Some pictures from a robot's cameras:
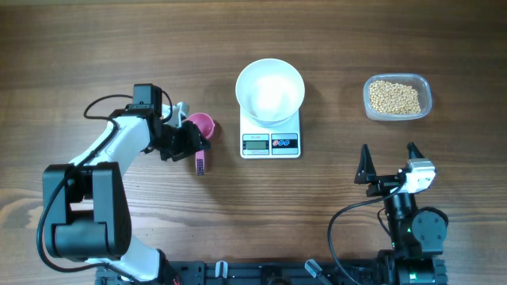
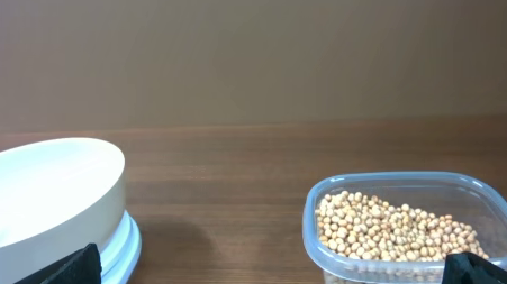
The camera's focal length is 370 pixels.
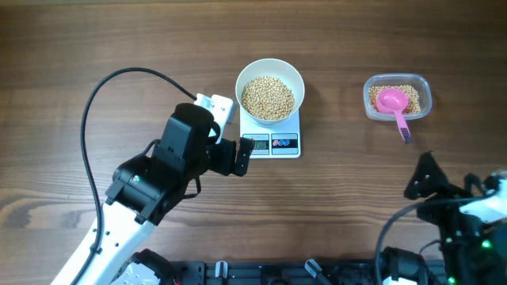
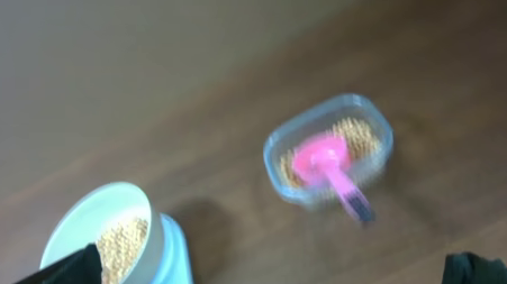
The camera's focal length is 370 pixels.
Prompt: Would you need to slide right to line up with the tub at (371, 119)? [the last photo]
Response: Yes

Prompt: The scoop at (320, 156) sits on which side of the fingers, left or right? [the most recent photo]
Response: Right

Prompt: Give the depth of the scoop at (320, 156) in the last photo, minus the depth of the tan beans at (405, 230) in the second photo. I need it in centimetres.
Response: 15.6 centimeters

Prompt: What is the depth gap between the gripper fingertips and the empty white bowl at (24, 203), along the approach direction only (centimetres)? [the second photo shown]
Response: Approx. 23.1 centimeters

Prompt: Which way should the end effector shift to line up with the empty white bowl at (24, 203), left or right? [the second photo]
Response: Left

